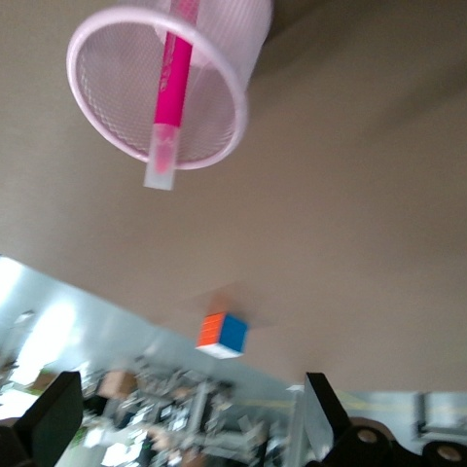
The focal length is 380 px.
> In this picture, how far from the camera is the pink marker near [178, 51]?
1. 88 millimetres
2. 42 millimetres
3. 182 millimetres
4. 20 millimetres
3.
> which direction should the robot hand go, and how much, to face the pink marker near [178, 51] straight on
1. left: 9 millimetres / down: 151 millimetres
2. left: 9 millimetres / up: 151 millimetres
2.
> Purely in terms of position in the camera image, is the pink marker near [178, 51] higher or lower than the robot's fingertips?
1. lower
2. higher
2.
